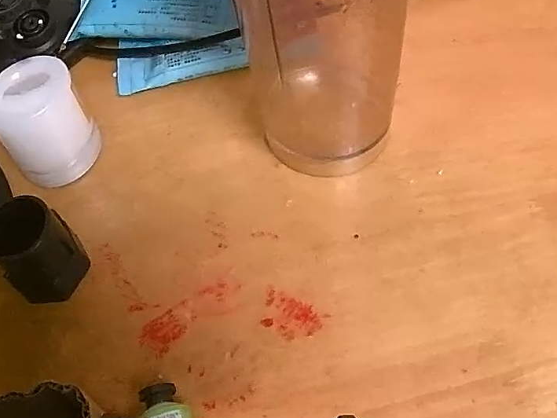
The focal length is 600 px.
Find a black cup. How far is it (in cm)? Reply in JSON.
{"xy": [38, 253], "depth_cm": 27.4}
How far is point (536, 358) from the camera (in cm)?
26.5
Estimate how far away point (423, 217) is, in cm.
30.7
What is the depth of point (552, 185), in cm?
30.4
